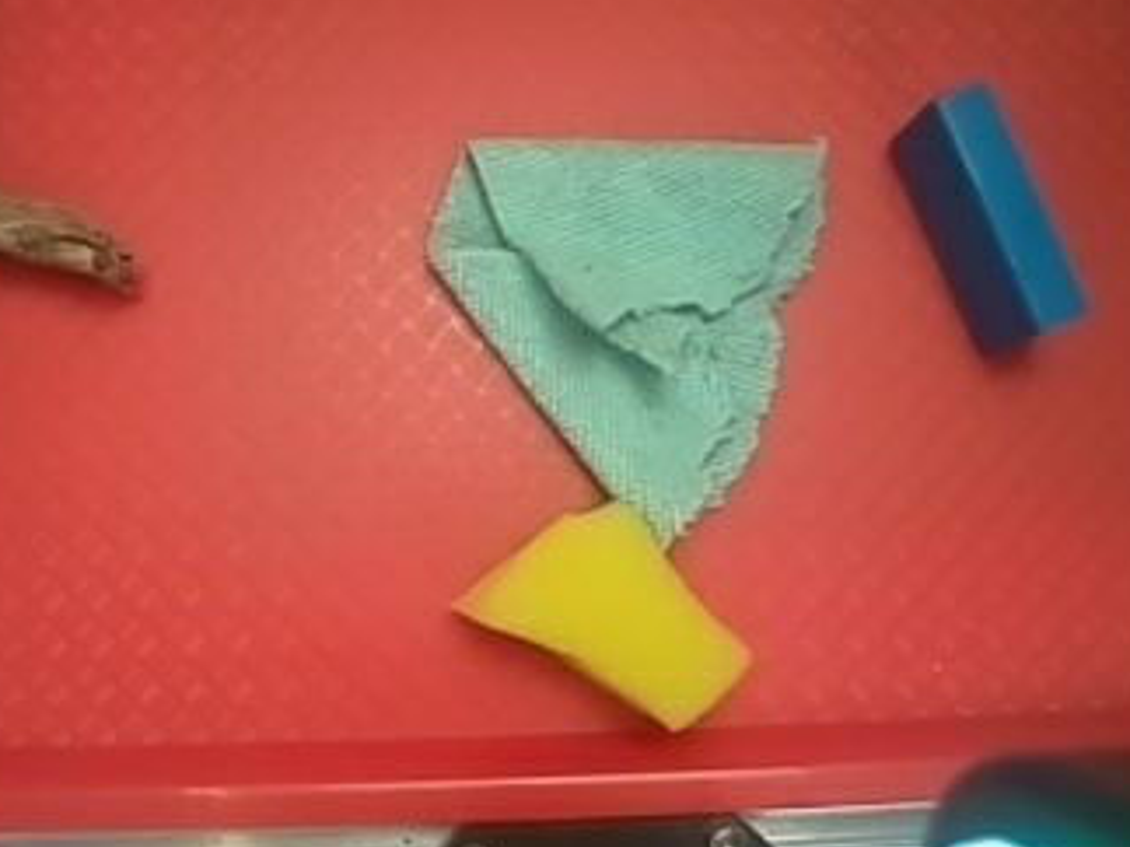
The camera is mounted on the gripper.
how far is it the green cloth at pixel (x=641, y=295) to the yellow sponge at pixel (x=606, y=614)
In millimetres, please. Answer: approx. 77 millimetres
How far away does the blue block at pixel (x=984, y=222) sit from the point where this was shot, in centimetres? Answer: approx. 26.6 centimetres
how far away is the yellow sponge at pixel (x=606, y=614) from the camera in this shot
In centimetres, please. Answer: approx. 26.0 centimetres
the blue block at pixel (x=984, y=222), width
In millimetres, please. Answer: approx. 28 millimetres
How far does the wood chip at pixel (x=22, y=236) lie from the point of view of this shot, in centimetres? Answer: approx. 26.5 centimetres
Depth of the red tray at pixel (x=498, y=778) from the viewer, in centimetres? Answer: approx. 27.1 centimetres
